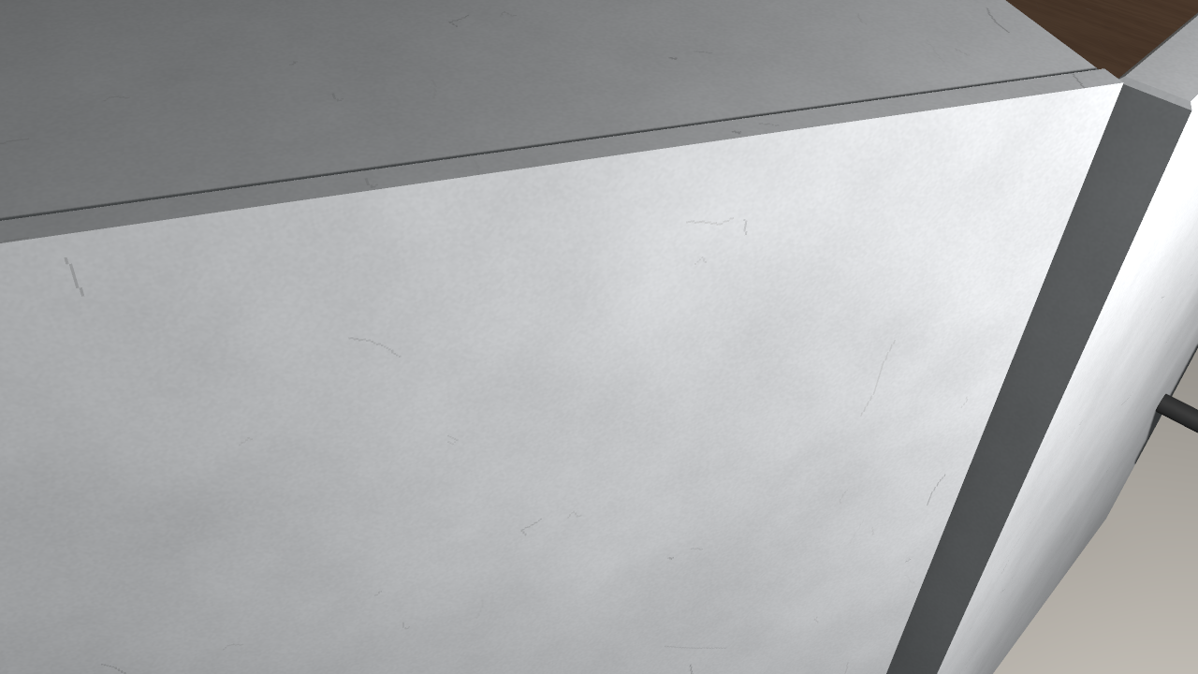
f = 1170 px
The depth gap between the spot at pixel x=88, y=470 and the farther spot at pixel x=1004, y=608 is 193 millimetres.
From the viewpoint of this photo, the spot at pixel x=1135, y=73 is 211 millimetres away.
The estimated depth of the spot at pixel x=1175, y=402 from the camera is 446 millimetres.
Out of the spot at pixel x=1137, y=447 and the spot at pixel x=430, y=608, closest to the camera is the spot at pixel x=430, y=608.
